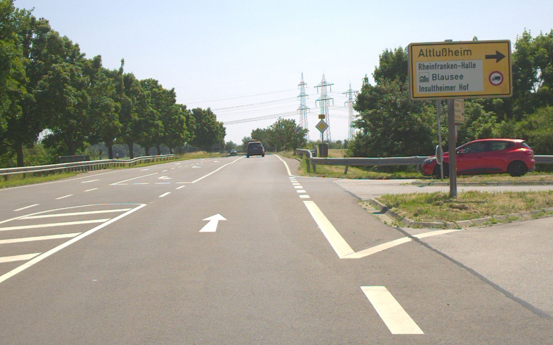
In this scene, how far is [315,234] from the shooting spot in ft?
63.9

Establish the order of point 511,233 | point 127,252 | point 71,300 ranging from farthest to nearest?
point 511,233
point 127,252
point 71,300

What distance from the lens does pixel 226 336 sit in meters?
9.43

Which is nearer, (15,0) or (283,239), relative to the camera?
(283,239)

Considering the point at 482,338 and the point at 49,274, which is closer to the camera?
the point at 482,338

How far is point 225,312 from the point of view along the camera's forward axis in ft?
35.1

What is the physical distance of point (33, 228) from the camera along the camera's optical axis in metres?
21.0

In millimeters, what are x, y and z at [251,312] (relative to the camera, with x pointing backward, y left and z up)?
(-10638, 224, -1241)

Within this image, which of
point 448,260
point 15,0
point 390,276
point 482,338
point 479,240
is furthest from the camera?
point 15,0

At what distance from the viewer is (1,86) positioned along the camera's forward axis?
47044 mm

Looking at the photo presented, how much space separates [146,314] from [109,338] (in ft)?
4.08

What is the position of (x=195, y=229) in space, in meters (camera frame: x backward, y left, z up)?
(-20.73, 1.40, -0.98)

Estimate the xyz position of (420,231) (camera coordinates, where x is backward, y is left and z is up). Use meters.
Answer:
(-19.87, -2.40, -0.98)

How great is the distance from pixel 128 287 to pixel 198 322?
8.81 feet

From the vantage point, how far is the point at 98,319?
409 inches

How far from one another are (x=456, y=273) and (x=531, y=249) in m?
3.46

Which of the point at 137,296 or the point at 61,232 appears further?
the point at 61,232

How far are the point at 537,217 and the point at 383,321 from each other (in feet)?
44.0

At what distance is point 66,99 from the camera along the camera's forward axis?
70041 millimetres

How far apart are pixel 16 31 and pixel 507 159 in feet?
66.0

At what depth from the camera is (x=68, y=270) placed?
14.1 metres

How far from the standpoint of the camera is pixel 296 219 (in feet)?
74.7

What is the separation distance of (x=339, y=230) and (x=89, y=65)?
2102 inches
